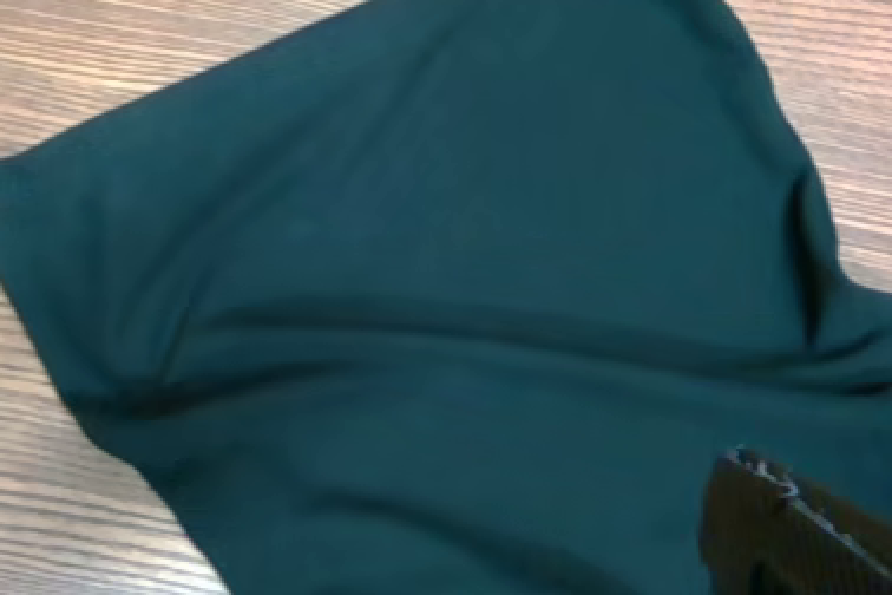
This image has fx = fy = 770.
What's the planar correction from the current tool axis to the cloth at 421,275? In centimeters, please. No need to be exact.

4 right / 14 down

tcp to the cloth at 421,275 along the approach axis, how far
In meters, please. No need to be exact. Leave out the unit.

0.28

